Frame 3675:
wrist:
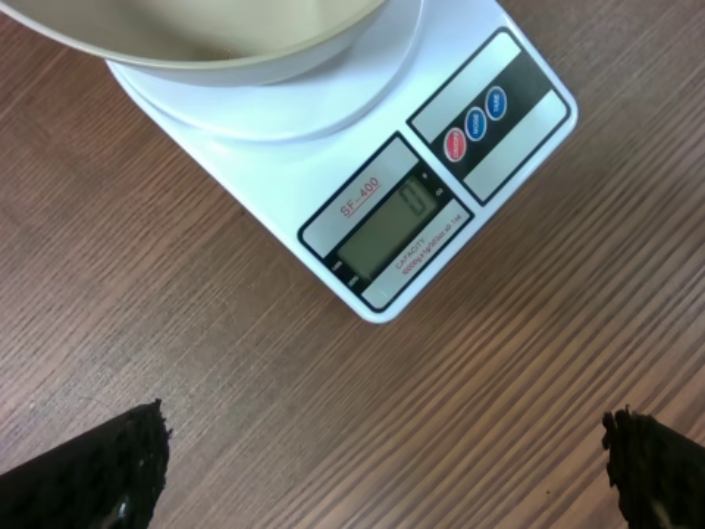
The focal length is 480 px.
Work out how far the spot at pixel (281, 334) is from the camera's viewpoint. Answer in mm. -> 244 mm
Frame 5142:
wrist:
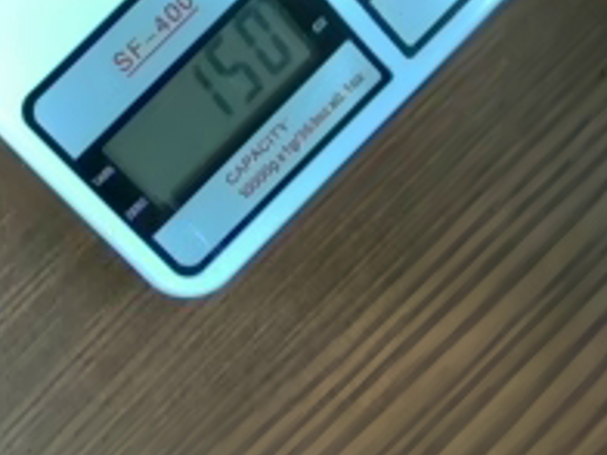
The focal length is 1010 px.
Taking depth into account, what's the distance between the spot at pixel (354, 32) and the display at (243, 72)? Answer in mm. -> 28 mm
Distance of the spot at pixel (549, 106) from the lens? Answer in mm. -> 264 mm
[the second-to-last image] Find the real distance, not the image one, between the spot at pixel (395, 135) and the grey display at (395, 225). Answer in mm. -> 41 mm
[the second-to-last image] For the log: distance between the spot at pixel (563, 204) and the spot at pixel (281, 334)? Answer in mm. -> 163 mm
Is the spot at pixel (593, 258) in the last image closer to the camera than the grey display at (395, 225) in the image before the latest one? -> Nope
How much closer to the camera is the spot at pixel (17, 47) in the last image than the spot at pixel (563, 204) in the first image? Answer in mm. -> 38 mm
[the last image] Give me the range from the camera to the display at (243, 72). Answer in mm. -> 225 mm
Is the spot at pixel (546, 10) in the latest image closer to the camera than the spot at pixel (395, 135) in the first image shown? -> Nope
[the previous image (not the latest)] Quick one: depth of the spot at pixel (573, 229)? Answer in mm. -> 248 mm
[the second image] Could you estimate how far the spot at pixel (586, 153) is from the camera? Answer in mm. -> 268 mm
